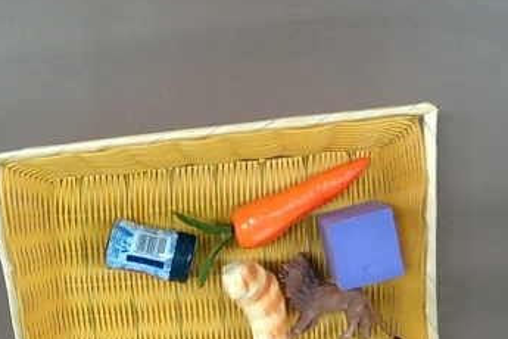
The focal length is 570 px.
Operator: Judging by the image, how wide do you think the blue-white label at <139, 248> is?
Robot: 4.0 centimeters
Operator: Need depth of the blue-white label at <139, 248> from the camera.
Robot: 51.6 centimeters
Operator: What's the camera depth reading for the purple cube at <358, 233>?
Robot: 49.3 centimeters
